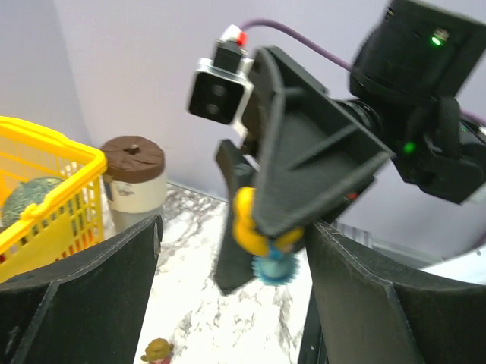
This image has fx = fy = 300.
The side of the gripper that the yellow-haired figurine at column 159, row 352 is on is the left.
Ignoring sideways offset, the yellow-haired figurine at column 159, row 352 is ahead of the fingertips along the gripper's axis by 11 mm.
